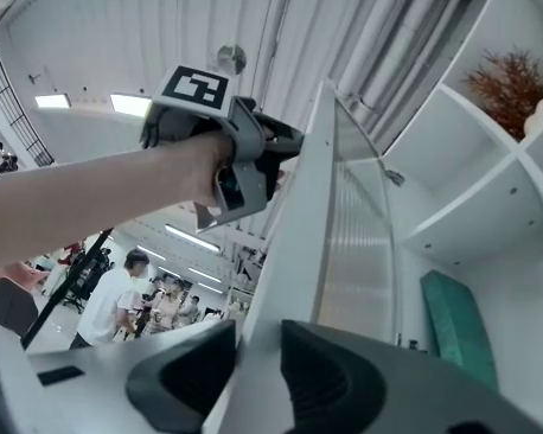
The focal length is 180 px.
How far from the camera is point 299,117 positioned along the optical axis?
145.7 centimetres

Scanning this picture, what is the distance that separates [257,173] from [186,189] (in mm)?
68

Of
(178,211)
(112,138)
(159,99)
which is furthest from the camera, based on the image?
(178,211)

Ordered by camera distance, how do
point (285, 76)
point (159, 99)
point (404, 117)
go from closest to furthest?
point (159, 99) → point (404, 117) → point (285, 76)

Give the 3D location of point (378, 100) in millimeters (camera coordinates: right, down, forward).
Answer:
(616, -668, 858)

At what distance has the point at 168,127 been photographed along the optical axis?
5.78 inches

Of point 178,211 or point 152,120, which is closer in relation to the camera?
point 152,120

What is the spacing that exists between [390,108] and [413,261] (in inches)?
39.37

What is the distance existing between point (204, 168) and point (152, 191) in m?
0.048

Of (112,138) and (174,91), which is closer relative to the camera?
(174,91)

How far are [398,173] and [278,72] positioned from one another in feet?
4.216

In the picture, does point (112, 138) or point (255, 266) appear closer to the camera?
point (112, 138)

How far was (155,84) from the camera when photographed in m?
1.410

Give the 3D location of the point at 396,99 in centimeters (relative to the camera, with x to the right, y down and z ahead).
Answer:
(71.7, -67.7, 82.4)

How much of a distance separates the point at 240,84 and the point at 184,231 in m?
2.844

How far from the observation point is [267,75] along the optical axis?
124.8 centimetres

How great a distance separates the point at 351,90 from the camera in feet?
2.874

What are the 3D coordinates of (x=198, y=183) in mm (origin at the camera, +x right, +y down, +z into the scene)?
(-63, -30, 148)

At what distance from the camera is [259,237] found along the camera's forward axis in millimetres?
3303

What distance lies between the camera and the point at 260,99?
1412 mm

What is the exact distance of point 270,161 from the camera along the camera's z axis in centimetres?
20.8

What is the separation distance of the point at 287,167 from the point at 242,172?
1579 millimetres

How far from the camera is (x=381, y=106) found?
2.969ft
